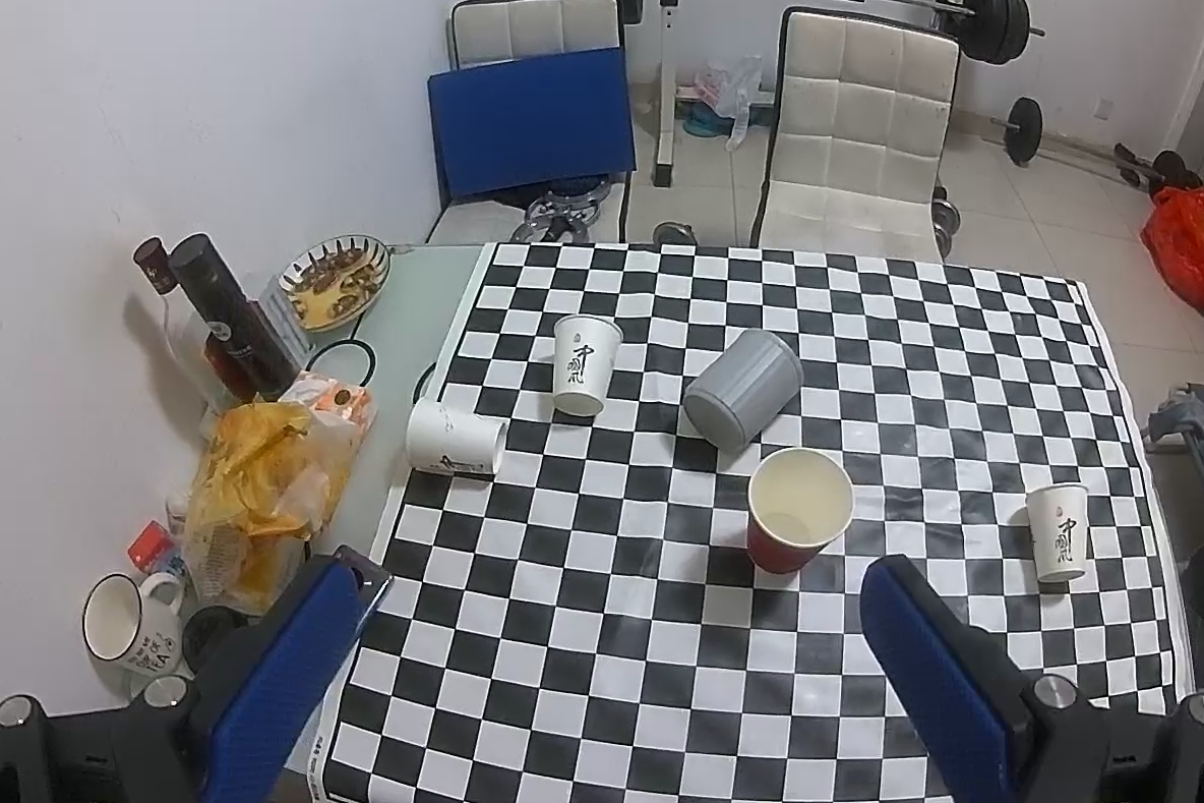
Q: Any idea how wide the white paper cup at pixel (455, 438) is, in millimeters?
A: Best guess: 66 millimeters.
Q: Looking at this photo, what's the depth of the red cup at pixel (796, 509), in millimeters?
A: 482 millimeters, roughly.
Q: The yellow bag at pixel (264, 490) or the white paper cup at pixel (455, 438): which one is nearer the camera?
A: That's the yellow bag.
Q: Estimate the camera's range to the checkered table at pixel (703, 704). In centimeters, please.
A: 47.4 centimeters or so.
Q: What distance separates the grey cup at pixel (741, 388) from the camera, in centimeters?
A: It's 57.5 centimeters away.
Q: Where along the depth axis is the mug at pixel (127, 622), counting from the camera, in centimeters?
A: About 45.3 centimeters from the camera.
